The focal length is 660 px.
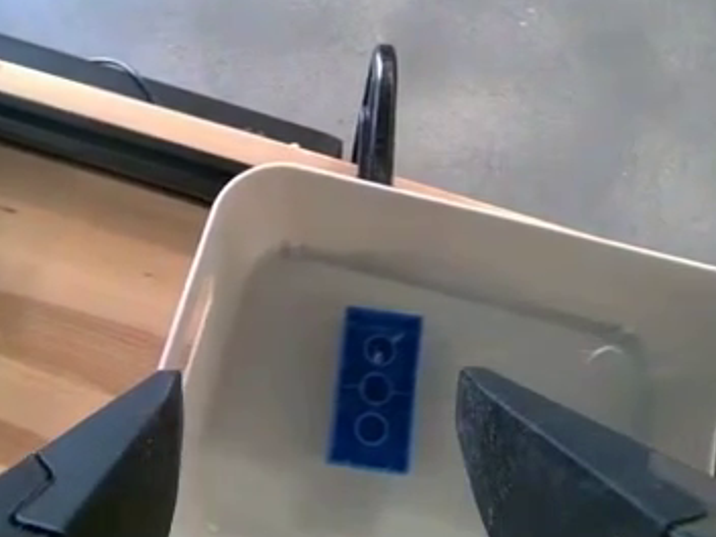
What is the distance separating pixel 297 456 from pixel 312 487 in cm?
1.4

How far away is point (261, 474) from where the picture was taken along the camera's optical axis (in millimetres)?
281

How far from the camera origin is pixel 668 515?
0.213ft

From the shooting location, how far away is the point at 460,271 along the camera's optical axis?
0.287 metres

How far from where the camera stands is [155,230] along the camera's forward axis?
0.310 meters

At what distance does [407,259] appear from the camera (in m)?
0.288

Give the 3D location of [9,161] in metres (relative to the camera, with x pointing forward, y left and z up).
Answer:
(0.313, 0.176, 0.054)

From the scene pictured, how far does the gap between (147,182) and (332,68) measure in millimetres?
1051

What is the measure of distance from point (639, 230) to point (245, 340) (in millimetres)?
1125

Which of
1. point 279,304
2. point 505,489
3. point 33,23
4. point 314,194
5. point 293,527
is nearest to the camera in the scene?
point 505,489

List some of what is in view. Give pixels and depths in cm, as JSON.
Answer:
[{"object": "white bin", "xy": [497, 302], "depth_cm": 30.5}, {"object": "blue block", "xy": [375, 385], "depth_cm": 28.3}]

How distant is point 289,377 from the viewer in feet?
0.967

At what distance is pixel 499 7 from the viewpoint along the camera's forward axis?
1.392 meters

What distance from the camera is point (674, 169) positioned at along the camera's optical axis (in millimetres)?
1317

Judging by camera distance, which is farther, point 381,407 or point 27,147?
point 27,147

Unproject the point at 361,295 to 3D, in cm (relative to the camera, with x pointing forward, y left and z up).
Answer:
(30.5, 0.0, -1.3)

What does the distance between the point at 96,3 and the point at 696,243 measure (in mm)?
1240

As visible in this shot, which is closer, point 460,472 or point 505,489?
point 505,489
